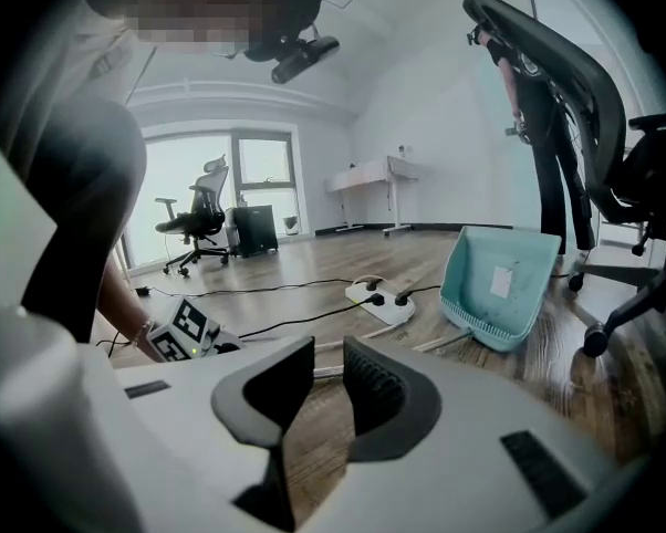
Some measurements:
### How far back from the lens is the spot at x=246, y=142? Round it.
The spot at x=246, y=142 sits about 6 feet away.

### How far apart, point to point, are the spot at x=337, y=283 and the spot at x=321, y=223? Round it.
It's about 7 feet.

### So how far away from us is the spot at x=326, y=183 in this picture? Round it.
I'd estimate 8 feet.

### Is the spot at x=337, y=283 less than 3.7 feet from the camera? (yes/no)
Yes

